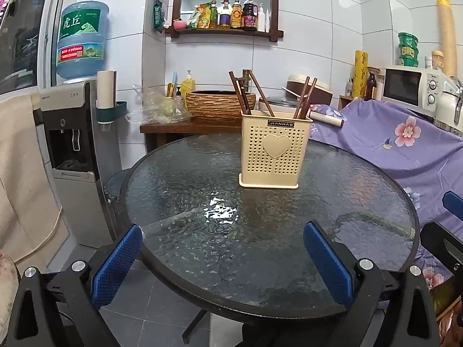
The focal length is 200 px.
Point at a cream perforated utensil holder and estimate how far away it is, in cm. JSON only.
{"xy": [271, 150], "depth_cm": 39.7}
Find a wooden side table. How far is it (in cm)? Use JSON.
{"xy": [191, 128], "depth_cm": 94.5}
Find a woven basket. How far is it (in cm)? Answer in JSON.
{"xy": [220, 105], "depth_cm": 93.5}
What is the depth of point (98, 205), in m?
0.858
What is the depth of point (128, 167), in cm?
109.7
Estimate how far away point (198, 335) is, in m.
0.628
